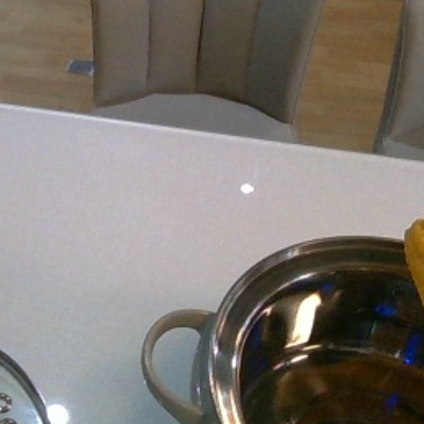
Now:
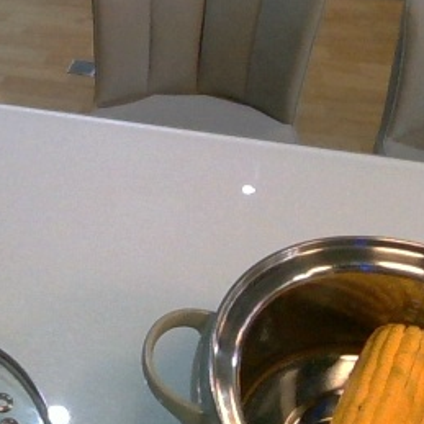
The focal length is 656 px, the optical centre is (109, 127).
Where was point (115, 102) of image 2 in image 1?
[114, 101]
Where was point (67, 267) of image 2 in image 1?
[67, 267]
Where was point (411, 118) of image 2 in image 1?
[410, 117]
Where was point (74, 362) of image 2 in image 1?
[73, 362]
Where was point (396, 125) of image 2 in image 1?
[395, 124]
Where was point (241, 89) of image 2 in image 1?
[240, 88]
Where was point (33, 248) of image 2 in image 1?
[32, 247]
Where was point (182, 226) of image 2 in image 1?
[181, 226]
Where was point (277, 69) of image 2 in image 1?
[276, 68]
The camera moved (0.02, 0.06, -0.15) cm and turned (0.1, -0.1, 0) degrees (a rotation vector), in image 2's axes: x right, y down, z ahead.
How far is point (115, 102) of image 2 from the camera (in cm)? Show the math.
Same point in image 1: (114, 101)
Lens distortion: small
Corrected for the turn = (114, 101) rotated by (-0.1, 0.1, 0) degrees = (115, 102)
Parallax in x = 115 − 115 = 0 px, too small to triangulate
Depth ≈ 150.6 cm
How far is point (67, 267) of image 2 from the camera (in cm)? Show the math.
Same point in image 1: (67, 267)
Lens distortion: small
Corrected for the turn = (67, 267) rotated by (-0.1, 0.1, 0) degrees = (68, 268)
Parallax in x = 68 − 67 = 1 px, too small to triangulate
Depth ≈ 62.6 cm
